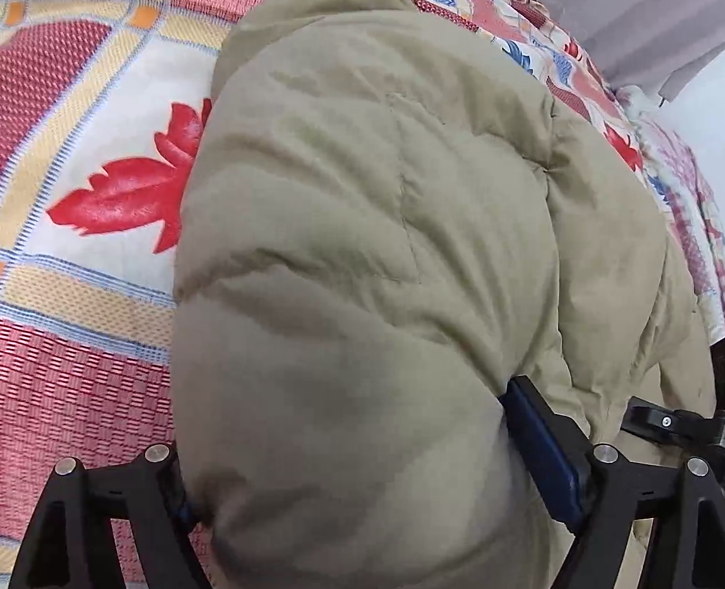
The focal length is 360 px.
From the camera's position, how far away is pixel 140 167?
136 millimetres

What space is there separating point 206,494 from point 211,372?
3.2 centimetres

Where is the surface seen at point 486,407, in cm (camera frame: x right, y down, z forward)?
(3.4, 3.2, 9.0)

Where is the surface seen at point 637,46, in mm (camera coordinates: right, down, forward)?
(810, -734, 614)

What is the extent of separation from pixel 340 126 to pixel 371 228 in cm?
3.5

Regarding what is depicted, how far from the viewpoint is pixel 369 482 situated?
2.83 inches

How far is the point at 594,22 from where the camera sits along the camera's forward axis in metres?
0.59

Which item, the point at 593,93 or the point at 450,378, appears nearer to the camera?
the point at 450,378

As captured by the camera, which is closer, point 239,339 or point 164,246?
point 239,339

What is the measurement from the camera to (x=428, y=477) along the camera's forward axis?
7.5cm

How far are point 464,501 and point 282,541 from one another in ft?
0.15

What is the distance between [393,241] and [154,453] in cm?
8.4

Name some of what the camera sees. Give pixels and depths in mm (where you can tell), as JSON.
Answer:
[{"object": "bulky khaki padded jacket", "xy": [375, 247], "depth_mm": 87}, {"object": "patterned bedspread", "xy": [42, 132]}]

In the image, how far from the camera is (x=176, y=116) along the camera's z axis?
0.15 metres

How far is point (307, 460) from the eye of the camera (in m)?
0.07

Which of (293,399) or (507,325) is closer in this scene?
(293,399)

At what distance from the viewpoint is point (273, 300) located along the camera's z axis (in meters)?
0.08

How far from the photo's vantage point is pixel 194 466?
75mm
